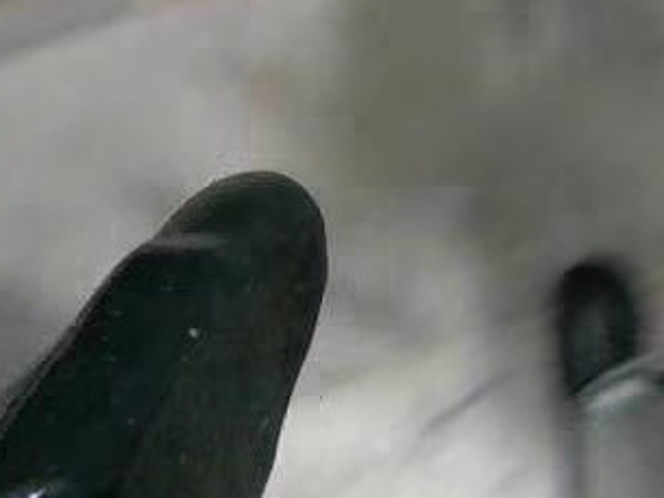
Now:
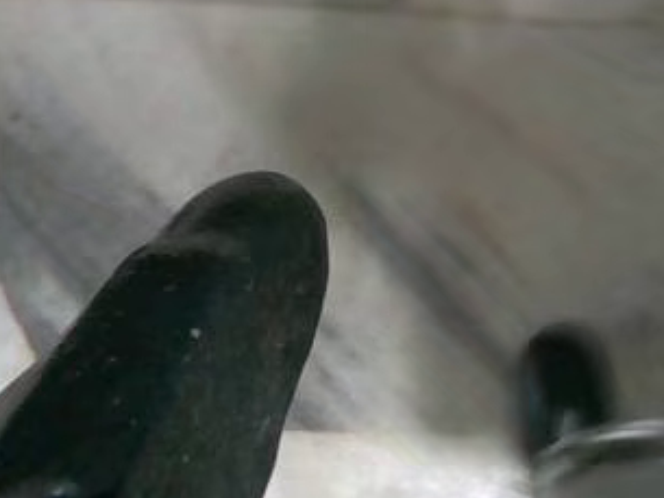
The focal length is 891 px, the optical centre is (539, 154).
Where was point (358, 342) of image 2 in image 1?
hidden
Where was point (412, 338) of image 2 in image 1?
hidden
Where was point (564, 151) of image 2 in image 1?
[341, 76]
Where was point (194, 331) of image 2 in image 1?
on the gripper
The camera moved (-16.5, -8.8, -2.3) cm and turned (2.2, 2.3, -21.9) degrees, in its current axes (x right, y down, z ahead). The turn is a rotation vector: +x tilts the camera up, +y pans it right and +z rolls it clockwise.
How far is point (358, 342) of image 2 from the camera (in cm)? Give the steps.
In image 1: hidden, so can't triangulate
Estimated depth ≈ 65.4 cm
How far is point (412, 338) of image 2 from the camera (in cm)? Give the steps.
In image 1: hidden, so can't triangulate
Estimated depth ≈ 65.7 cm
